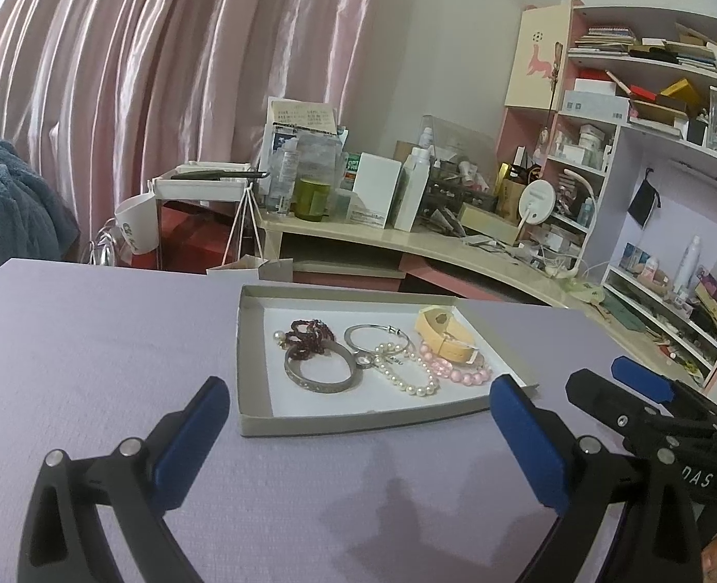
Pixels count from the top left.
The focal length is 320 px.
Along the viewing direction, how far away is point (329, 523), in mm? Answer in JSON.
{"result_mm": 161}

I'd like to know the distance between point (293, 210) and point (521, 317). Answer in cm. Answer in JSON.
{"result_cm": 56.8}

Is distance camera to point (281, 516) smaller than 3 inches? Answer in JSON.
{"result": false}

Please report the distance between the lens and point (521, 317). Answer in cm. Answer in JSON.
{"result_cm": 50.6}

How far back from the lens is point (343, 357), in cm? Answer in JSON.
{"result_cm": 31.8}

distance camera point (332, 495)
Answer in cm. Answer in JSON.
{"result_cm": 18.1}

